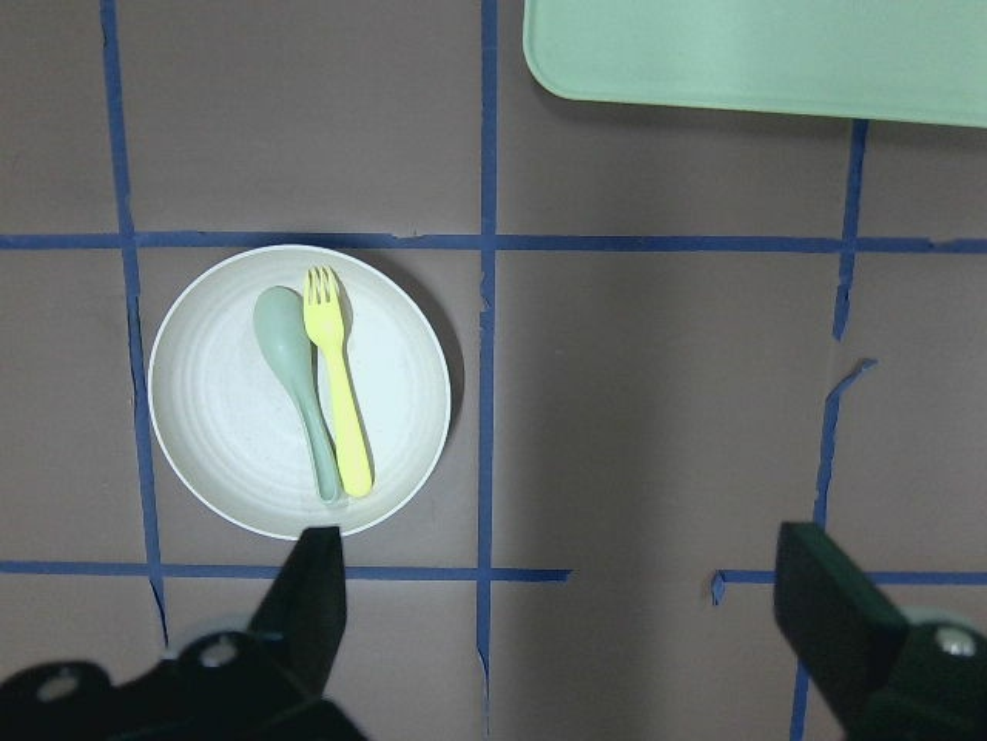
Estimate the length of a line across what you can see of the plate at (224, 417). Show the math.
True span ≈ 19.7 cm
Edge pixels: (148, 392), (449, 392)
Span in pixels = 449 − 148 = 301 px
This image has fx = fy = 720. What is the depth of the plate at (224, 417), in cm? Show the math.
Depth = focal length × true span ÷ span in pixels = 720 × 19.7 ÷ 301 = 47.1 cm
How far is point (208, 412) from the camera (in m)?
0.493
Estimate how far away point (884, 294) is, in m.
0.481
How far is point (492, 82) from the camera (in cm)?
45.3
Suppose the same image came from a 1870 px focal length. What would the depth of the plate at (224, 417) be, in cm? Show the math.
Depth = focal length × true span ÷ span in pixels = 1870 × 19.7 ÷ 301 = 122.4 cm
